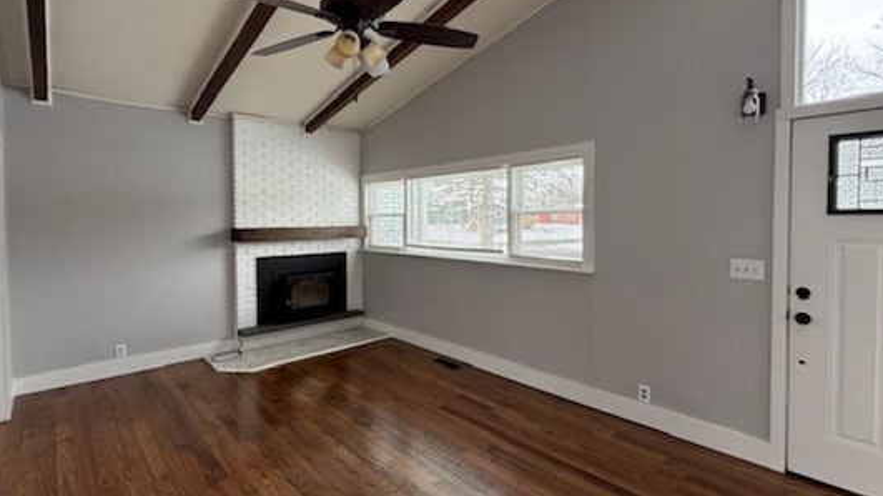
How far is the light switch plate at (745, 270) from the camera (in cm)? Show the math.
Endpoints: (729, 267), (765, 270)
Real span ≈ 21.6 cm
Apparent span = √((765 - 729)² + (270 - 267)²) = 36 px
Focal length ≈ 460 px
Depth = focal length · real span / apparent span = 460 · 21.6 / 36 = 276.0 cm
